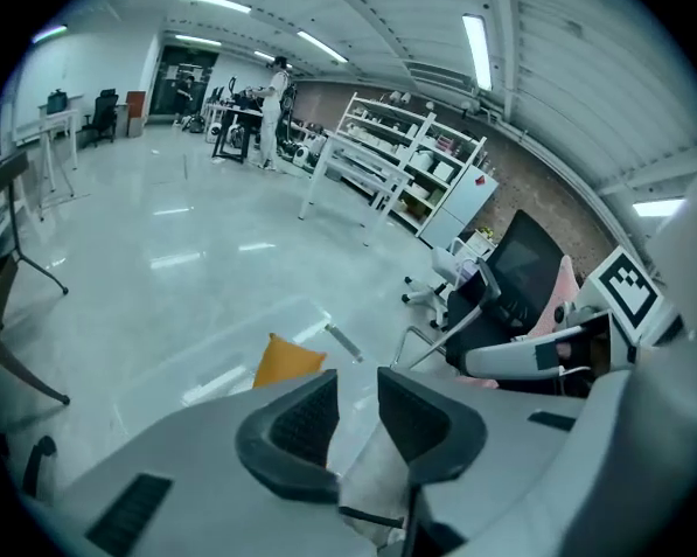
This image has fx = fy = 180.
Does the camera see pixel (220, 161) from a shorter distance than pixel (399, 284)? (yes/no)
No
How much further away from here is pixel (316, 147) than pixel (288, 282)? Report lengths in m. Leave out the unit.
2.74
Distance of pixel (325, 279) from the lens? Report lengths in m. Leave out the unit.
1.14
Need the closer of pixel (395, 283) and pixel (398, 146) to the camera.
pixel (395, 283)
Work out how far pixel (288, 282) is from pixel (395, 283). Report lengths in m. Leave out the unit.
0.89
